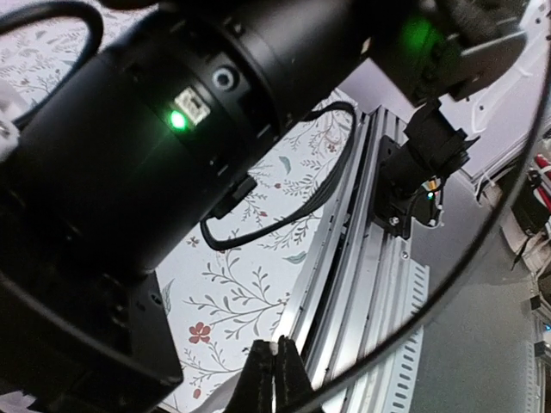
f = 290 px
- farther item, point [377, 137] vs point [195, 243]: point [377, 137]
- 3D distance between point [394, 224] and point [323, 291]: 14.9 centimetres
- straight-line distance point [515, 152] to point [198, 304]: 63.7 centimetres
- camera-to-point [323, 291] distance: 27.9 centimetres
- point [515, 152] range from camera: 46.0 centimetres
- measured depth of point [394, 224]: 36.1 centimetres
